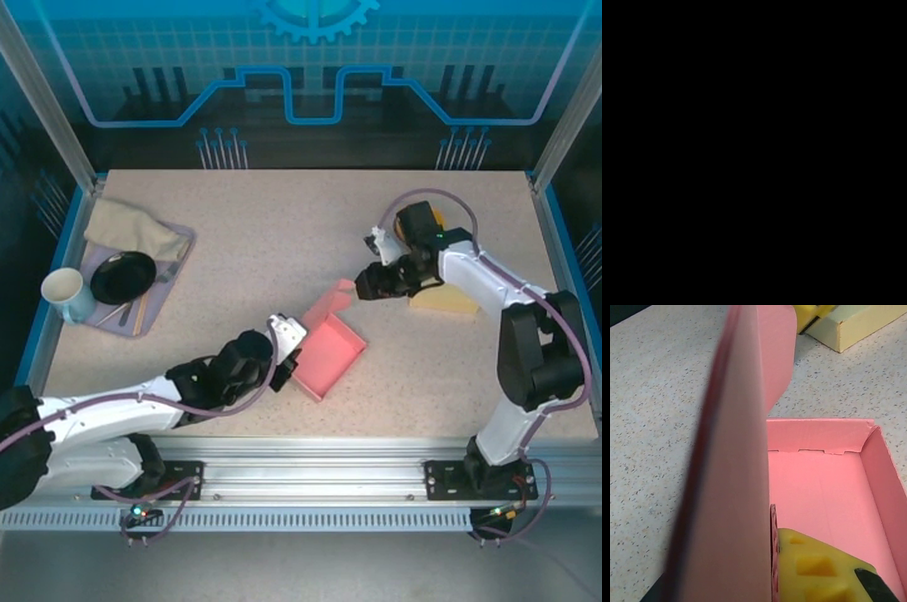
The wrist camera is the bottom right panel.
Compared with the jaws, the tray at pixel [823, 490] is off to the right.
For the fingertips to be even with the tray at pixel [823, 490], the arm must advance 11.1 centimetres.
